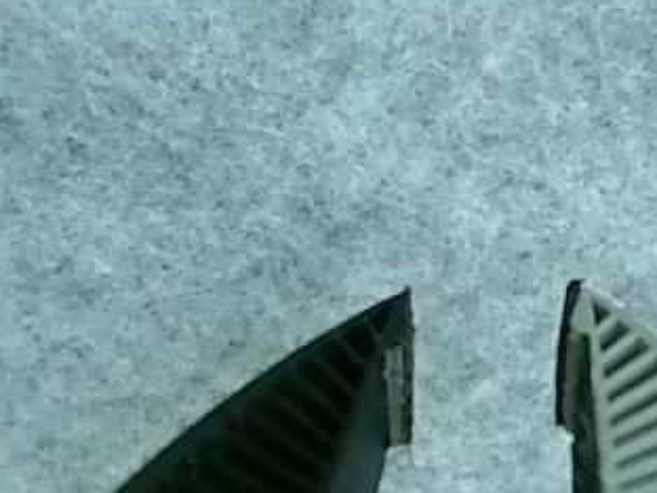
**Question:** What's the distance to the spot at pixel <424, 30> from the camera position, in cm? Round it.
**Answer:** Approx. 13 cm

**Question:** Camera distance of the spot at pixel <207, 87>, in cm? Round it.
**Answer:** Approx. 14 cm

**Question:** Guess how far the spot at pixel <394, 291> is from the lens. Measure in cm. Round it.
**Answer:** Approx. 15 cm

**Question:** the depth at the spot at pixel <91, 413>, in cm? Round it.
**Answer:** Approx. 17 cm

